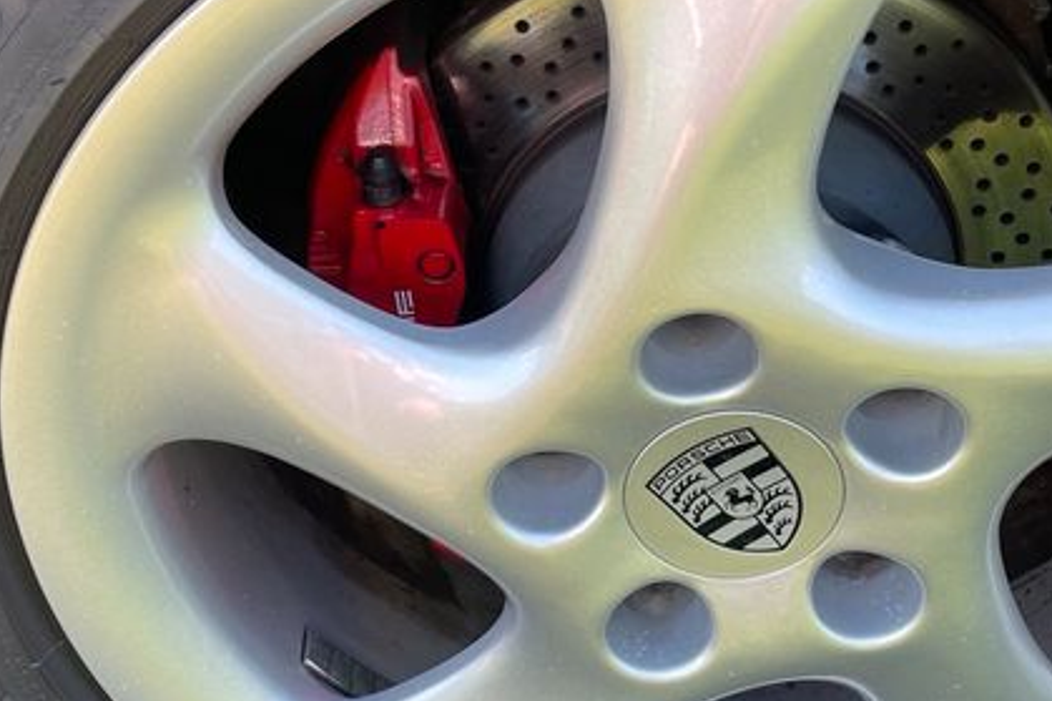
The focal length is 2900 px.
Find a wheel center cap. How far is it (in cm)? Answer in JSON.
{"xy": [734, 496], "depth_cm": 96.4}
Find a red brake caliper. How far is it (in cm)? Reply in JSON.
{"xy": [390, 199], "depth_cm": 103.3}
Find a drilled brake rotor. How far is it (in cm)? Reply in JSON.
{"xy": [885, 89], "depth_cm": 104.7}
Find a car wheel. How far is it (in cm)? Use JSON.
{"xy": [729, 212], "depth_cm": 90.8}
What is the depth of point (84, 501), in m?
0.957
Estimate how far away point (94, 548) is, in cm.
96.7
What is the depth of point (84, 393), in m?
0.934
